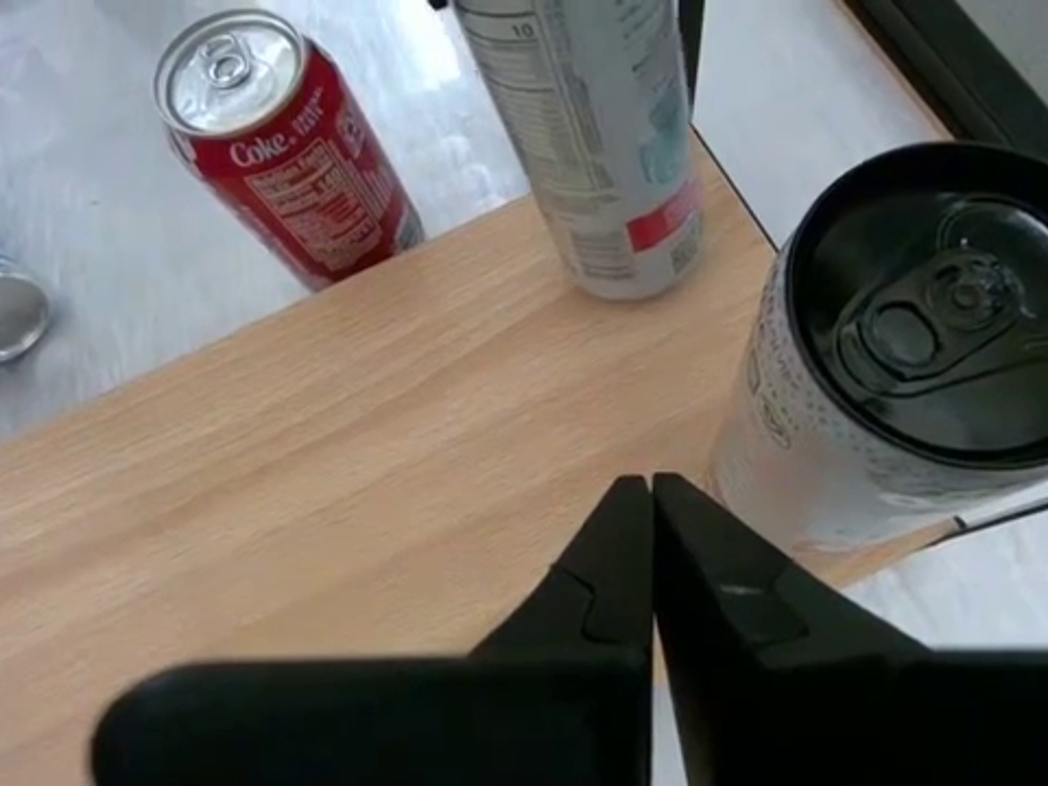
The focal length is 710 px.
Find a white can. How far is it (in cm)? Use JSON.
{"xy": [586, 68], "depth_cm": 17.1}
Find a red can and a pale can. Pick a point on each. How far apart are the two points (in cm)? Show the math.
Red can: at (274, 140), depth ≈ 23.7 cm
Pale can: at (955, 359), depth ≈ 11.1 cm
Offset in the image plane ≈ 18.1 cm
Depth offset = 23.7 - 11.1 = 12.6 cm
Distance = √(offset in the image plane² + depth offset²) = √(18.1² + 12.6²) = 22.1 cm
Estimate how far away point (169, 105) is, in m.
0.23
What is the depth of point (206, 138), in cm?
23.2
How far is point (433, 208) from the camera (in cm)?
36.2
